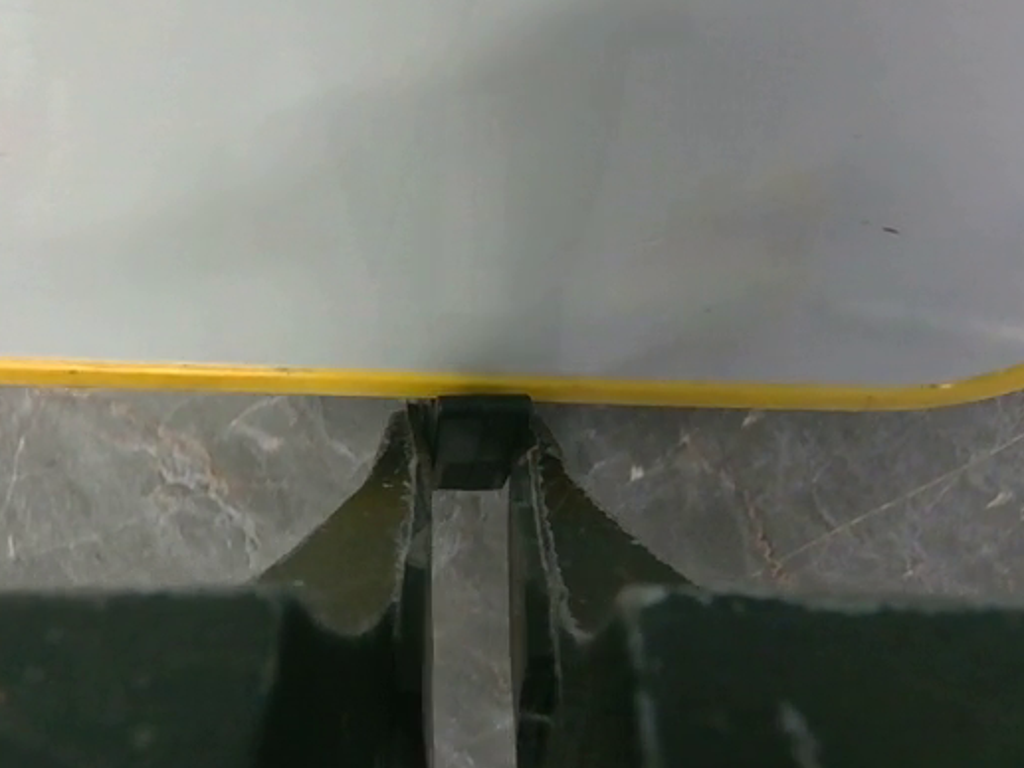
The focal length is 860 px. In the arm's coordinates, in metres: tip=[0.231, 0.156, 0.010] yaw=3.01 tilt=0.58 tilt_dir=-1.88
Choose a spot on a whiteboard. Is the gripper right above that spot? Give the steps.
Whiteboard: at (735, 119)
Where the gripper would land: (480, 431)
Offset right in the picture ≈ 0.041 m
Offset up in the picture ≈ 0.053 m
Picture right, in the arm's axes = (cos(yaw), sin(yaw)) = (cos(3.01), sin(3.01)) = (-0.991, 0.131)
Picture up, in the arm's axes = (-sin(yaw), cos(yaw)) = (-0.131, -0.991)
Move = offset right · picture right + offset up · picture up = 0.041 · (-0.991, 0.131) + 0.053 · (-0.131, -0.991) = (-0.048, -0.047) m
New position = tip + move = (0.231, 0.156) + (-0.048, -0.047) = (0.183, 0.109) m
Distance to move = √((-0.048)² + (-0.047)²) = 0.067 m
Lined up (within 0.02 m)? 0.067 ≥ 0.02, so no
